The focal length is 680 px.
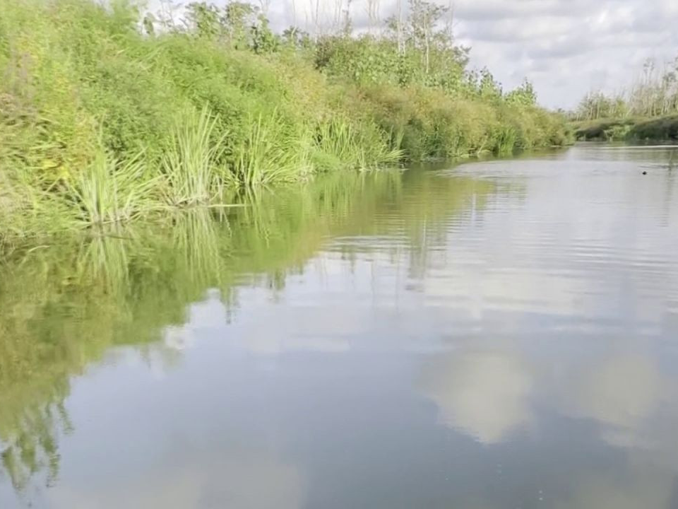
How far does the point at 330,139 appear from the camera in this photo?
19336 mm

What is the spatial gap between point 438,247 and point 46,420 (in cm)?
498

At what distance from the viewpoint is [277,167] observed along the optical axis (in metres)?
15.3

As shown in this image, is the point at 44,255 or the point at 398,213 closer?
the point at 44,255

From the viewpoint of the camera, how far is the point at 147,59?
427 inches

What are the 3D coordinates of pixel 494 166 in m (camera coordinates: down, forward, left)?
(-2.84, 21.87, -5.03)

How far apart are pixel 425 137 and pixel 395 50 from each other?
7933mm

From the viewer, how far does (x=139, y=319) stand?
5.32m

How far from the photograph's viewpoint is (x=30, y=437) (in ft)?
11.2

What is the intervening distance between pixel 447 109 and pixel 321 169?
28.0 ft

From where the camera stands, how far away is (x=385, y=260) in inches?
279

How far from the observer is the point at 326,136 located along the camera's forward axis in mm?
18997

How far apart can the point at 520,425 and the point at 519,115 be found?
1294 inches

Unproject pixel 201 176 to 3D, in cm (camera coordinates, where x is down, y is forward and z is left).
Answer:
(-135, 1190, 237)

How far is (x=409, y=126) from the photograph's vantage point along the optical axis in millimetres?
23501

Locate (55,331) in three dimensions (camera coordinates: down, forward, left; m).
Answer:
(0.55, 5.02, 2.05)

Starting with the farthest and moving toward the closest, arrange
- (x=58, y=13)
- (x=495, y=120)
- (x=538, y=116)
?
(x=538, y=116), (x=495, y=120), (x=58, y=13)

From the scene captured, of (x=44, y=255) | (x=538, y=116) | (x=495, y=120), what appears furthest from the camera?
(x=538, y=116)

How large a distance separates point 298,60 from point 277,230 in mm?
9578

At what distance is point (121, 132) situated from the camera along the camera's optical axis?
9.30 metres

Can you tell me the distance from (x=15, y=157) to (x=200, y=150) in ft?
14.1

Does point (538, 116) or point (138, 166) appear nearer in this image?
point (138, 166)

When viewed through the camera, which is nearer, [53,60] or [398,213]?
[53,60]
